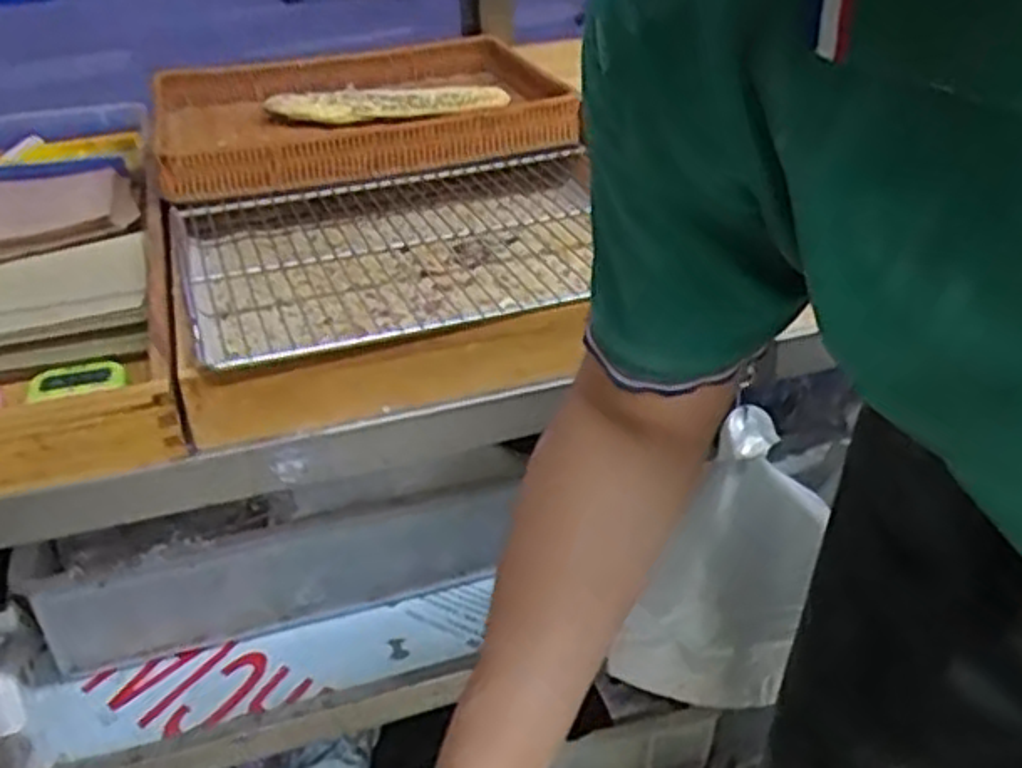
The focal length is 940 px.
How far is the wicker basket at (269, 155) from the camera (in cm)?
99.0
